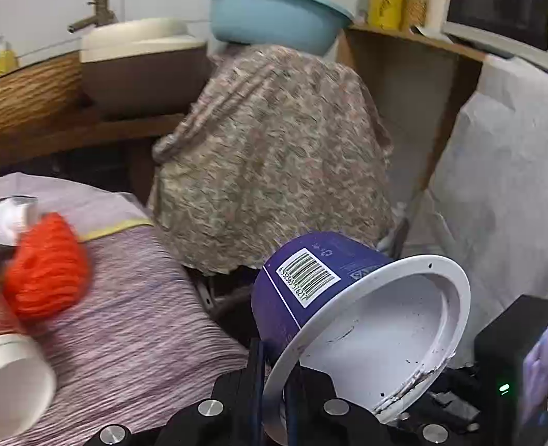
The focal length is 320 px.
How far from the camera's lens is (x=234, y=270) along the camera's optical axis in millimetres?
827

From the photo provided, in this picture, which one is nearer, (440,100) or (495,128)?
(495,128)

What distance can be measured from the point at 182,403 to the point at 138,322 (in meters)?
0.067

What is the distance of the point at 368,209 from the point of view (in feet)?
2.553

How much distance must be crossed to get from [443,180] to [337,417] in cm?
56.9

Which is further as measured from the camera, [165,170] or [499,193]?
[165,170]

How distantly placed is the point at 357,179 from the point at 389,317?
2.055 feet

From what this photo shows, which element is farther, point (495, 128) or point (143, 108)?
point (143, 108)

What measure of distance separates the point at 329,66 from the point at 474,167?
335 millimetres

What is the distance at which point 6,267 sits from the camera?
0.183 m

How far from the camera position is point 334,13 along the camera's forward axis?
0.564 m

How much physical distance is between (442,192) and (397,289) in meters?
0.491

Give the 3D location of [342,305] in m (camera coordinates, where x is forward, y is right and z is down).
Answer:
(0.079, 0.018, 0.021)

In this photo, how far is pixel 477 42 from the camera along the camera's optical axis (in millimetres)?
524

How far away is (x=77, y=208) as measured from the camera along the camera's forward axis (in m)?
0.291

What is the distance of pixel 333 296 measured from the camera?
8.2cm

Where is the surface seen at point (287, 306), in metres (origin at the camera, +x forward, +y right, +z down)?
(0.095, 0.004, 0.026)

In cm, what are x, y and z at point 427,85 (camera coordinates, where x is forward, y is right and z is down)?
(81.4, 45.2, -42.7)

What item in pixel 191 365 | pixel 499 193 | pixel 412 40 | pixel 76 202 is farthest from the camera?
pixel 412 40

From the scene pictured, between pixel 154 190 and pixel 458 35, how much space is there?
79.2 centimetres

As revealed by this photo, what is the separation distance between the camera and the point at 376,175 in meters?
0.741

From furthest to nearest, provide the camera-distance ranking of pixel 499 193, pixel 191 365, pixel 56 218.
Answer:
pixel 499 193 > pixel 56 218 > pixel 191 365

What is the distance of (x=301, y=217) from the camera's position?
2.349ft
